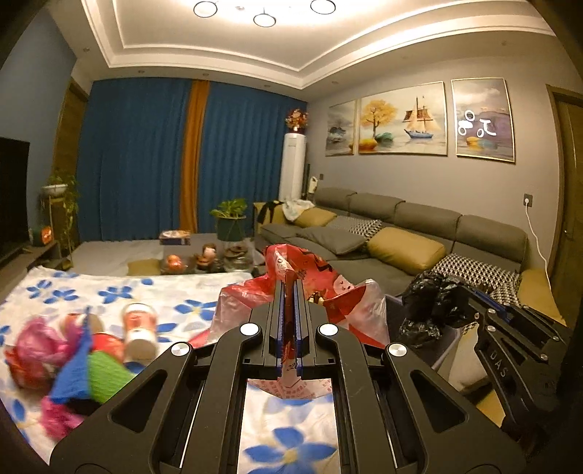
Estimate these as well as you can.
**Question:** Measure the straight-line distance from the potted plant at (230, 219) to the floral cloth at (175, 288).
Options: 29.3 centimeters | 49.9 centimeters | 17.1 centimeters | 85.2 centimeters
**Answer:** 85.2 centimeters

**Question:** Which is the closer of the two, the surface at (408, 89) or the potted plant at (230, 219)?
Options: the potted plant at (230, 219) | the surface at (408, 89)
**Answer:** the potted plant at (230, 219)

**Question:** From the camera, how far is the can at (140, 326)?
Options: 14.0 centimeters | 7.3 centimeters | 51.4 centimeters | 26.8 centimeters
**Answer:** 26.8 centimeters

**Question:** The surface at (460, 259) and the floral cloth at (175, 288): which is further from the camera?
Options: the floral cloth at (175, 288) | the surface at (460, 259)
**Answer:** the surface at (460, 259)

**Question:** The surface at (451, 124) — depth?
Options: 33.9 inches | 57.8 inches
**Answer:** 57.8 inches

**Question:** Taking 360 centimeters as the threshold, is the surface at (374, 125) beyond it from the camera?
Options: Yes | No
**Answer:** No

